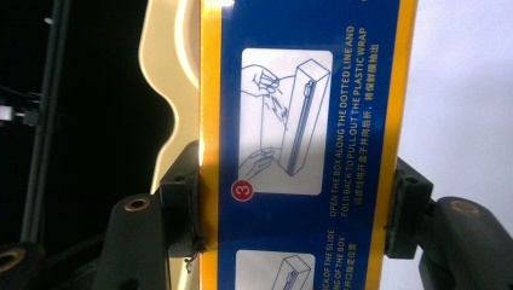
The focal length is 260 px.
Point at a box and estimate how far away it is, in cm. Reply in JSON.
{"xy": [305, 58], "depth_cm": 7.0}
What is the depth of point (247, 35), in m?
0.070
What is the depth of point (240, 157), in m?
0.076
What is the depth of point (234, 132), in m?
0.075
